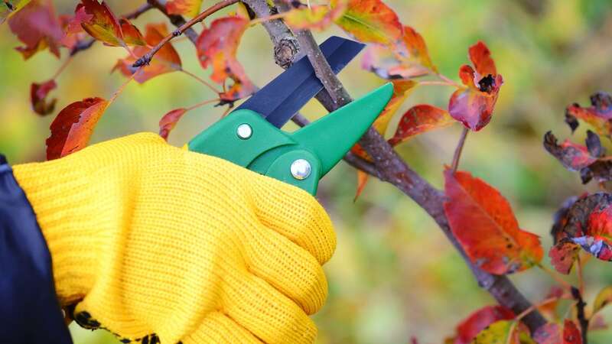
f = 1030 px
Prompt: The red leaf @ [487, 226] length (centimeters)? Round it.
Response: 6 cm

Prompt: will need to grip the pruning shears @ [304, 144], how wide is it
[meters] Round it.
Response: 0.05 m

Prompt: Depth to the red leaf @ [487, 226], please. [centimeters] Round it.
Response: 46 cm

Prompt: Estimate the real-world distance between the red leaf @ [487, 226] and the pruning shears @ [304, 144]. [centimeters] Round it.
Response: 9 cm

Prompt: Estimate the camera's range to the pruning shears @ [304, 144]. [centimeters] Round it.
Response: 44 cm

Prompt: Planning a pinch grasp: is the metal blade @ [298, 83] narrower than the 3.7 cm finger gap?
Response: yes

